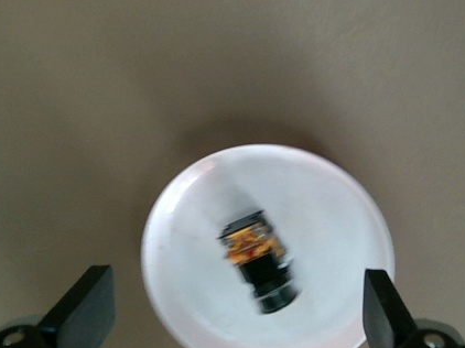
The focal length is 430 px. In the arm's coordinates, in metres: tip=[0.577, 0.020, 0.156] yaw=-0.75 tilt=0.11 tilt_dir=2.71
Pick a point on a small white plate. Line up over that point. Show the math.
Small white plate: pixel (332, 229)
Where the gripper would land: (274, 175)
Error right in the picture ≈ 0.042 m
Error up in the picture ≈ -0.041 m
Picture right, in the arm's axes = (cos(yaw), sin(yaw)) = (cos(-0.75), sin(-0.75)) = (0.732, -0.682)
Picture up, in the arm's axes = (-sin(yaw), cos(yaw)) = (0.682, 0.732)
Move = error right × picture right + error up × picture up = 0.042 × (0.732, -0.682) + (-0.041) × (0.682, 0.732) = (0.003, -0.059) m
Goal = tip + move = (0.577, 0.020) + (0.003, -0.059) = (0.580, -0.039) m
Length of the move = √(0.003² + (-0.059)²) = 0.059 m
Lined up before moving (within 0.02 m)? 0.059 ≥ 0.02, so no
